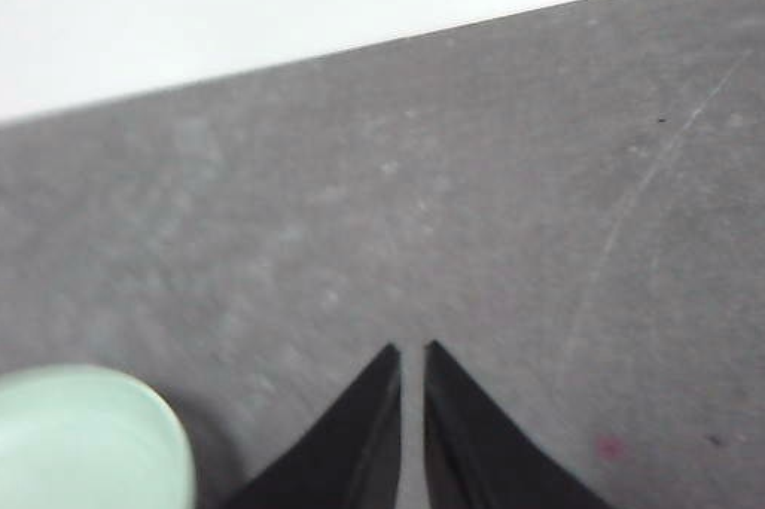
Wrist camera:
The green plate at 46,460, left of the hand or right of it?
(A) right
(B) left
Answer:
B
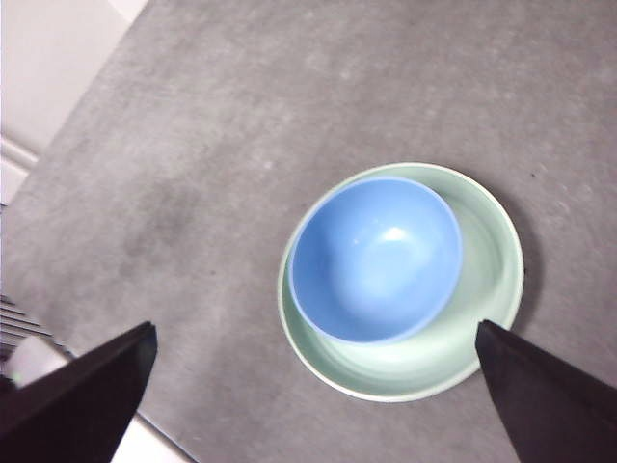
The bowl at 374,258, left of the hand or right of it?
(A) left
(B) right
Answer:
B
